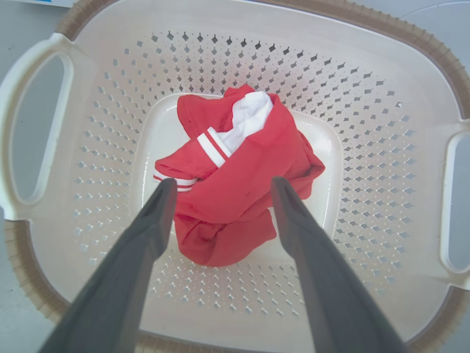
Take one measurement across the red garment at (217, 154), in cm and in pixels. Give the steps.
Actual size ~ 19.6 cm
Edges: (180, 97), (271, 238)
Apparent size = sqrt((271 - 180)**2 + (238 - 97)**2) = 168 px
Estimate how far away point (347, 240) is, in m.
0.273
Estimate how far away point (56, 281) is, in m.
0.144
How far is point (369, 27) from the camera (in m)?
0.176
